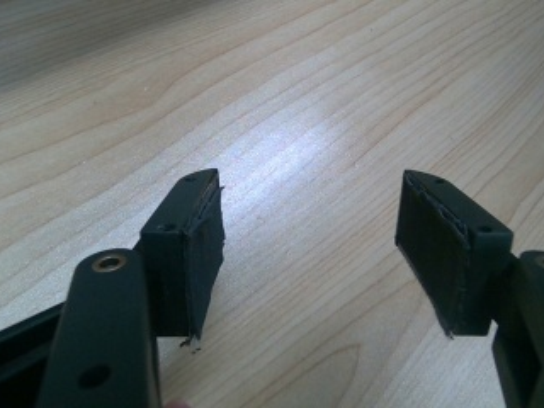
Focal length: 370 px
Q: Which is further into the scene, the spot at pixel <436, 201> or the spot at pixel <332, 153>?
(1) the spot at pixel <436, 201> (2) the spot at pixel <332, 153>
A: 2
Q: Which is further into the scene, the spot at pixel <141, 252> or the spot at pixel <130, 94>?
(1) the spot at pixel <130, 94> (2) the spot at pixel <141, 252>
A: 1
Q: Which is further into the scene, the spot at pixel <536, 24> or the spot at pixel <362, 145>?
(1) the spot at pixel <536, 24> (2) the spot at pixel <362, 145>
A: 1
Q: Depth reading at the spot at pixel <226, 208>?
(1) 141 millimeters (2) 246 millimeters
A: 1
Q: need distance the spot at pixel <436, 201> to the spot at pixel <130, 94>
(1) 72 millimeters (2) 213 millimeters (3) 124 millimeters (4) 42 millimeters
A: 3
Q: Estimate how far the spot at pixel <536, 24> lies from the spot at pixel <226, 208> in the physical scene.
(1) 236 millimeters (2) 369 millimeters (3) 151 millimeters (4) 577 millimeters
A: 1
